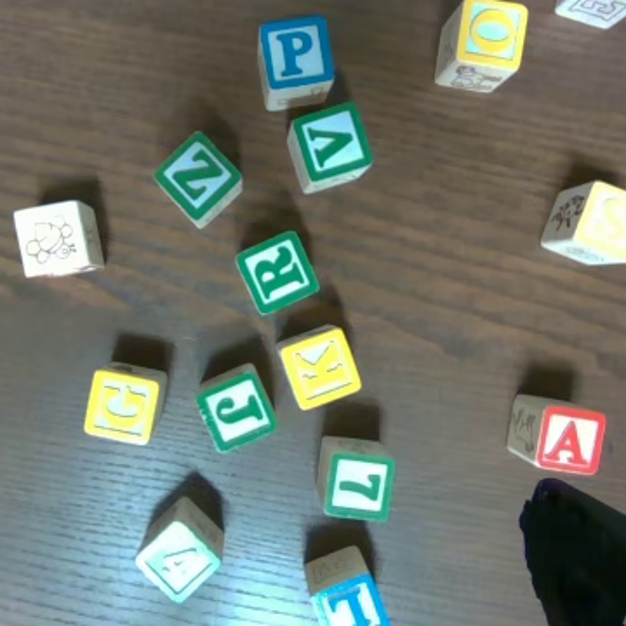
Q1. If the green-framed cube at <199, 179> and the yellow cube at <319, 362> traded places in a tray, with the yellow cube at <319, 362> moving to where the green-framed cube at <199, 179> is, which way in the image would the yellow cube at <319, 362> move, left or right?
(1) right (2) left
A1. (2) left

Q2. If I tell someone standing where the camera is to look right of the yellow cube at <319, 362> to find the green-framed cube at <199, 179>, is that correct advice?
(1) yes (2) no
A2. (2) no

